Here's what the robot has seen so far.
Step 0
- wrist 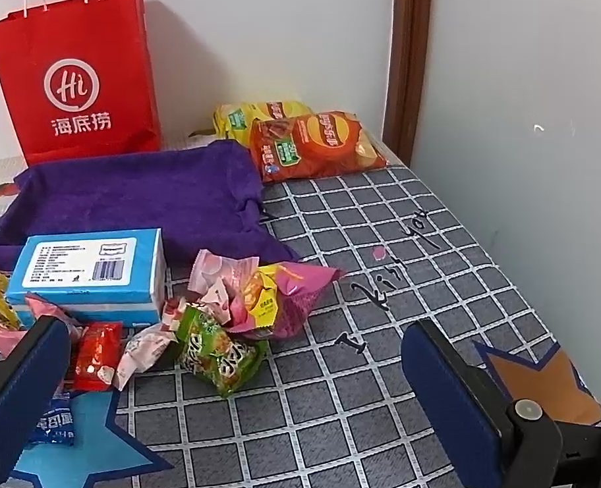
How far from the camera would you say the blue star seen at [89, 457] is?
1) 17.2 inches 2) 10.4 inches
2)
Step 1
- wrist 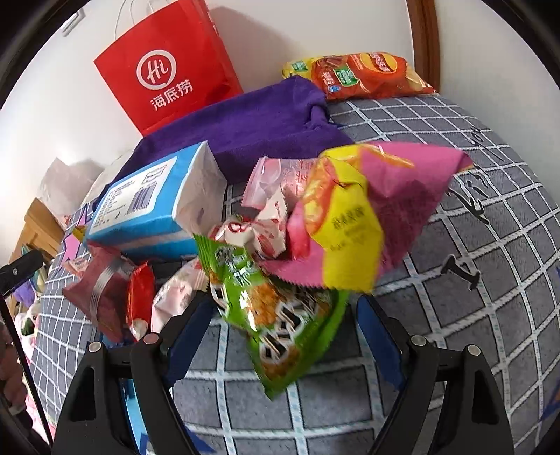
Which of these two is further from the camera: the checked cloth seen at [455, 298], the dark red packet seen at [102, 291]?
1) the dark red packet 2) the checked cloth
1)
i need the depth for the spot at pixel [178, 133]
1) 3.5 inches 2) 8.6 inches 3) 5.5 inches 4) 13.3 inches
4)
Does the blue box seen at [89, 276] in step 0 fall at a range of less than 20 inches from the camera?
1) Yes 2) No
1)
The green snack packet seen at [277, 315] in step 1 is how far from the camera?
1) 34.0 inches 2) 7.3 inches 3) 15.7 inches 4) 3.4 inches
4)
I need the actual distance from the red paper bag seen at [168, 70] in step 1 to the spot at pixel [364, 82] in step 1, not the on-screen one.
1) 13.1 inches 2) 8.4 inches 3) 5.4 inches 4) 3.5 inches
1)
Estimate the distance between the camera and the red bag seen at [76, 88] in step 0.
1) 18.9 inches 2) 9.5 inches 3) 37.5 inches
1)
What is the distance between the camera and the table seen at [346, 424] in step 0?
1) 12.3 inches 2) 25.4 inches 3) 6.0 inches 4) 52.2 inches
1)
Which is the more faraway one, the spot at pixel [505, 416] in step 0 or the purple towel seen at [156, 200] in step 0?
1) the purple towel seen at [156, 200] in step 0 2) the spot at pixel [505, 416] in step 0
1)
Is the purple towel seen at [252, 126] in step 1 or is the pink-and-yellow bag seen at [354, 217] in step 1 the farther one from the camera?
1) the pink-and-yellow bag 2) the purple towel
2)
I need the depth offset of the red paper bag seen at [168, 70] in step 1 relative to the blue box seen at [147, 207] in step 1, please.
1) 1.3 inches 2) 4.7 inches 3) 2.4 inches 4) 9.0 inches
2)
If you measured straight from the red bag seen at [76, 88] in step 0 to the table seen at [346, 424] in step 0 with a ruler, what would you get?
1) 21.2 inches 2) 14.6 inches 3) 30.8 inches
1)
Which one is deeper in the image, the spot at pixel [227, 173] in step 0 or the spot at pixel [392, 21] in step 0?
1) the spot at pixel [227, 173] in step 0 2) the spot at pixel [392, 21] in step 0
2)
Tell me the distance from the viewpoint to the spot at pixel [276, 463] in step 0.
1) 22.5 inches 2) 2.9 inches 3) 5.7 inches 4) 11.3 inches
4)
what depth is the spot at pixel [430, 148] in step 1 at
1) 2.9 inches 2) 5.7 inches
1)
